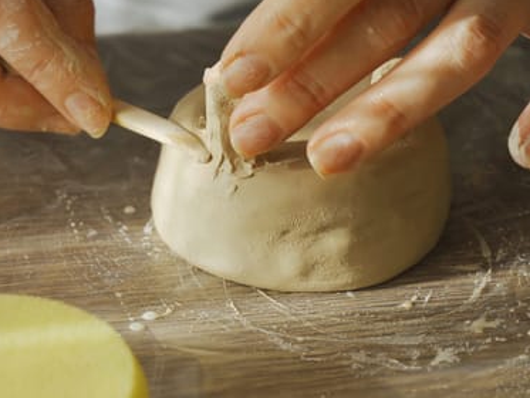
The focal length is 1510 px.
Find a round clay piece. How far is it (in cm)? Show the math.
Position in the image: (297, 206)
Edges: (152, 195), (445, 218)
Apparent span = √((445 − 152)² + (218 − 195)²) = 294 px
Real span ≈ 8.5 cm
Distance = focal length × real span ÷ apparent span = 1510 × 8.5 ÷ 294 = 43.7 cm
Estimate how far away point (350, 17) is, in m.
0.41
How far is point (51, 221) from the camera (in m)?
0.47
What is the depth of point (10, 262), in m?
0.46
